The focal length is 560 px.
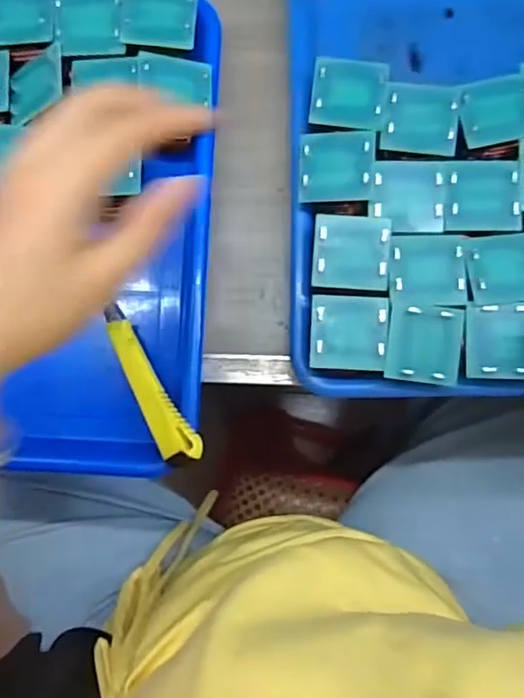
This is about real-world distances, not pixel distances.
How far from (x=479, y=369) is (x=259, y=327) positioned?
0.476ft

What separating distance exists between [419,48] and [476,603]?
17.72 inches

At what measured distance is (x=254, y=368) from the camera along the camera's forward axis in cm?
38.7

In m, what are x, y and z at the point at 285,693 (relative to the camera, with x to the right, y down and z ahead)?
(0.009, 0.126, 0.204)

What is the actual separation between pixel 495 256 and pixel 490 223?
2.2 centimetres

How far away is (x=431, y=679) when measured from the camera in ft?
0.71

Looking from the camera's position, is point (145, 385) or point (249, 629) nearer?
point (249, 629)

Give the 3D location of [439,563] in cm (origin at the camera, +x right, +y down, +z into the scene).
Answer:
(15.8, 19.1, 49.7)

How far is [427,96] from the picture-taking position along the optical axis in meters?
0.35

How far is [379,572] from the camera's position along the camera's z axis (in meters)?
0.34

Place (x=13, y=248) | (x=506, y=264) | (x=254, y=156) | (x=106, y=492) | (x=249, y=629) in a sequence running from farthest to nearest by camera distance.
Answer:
(x=106, y=492)
(x=254, y=156)
(x=506, y=264)
(x=249, y=629)
(x=13, y=248)

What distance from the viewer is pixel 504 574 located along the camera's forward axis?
475mm

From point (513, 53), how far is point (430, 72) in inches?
2.45

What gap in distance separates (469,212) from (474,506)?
271mm

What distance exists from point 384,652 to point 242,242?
10.29 inches

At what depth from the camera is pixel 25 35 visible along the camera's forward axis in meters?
0.37

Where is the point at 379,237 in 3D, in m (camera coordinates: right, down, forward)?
(0.072, -0.069, 0.342)

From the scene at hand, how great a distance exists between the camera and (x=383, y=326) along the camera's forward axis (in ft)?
1.11

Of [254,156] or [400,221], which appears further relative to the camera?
[254,156]

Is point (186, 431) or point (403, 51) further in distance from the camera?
point (403, 51)

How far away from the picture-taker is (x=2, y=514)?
506 mm

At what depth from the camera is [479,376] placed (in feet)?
1.10

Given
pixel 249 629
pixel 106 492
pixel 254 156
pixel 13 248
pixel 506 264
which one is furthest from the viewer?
pixel 106 492
